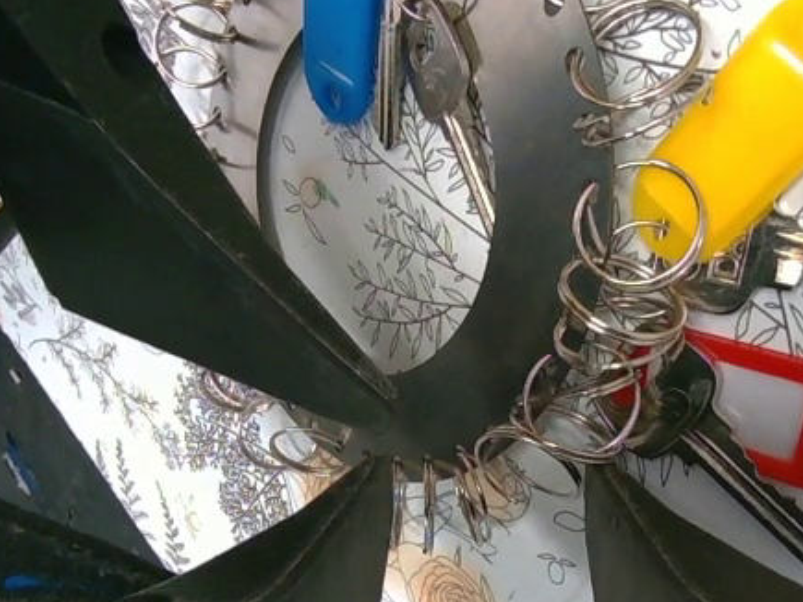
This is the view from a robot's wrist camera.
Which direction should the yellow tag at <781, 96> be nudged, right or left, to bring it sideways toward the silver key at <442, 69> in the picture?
Left.
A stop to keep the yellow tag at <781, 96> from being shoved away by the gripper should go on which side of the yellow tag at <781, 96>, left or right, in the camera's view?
Right.
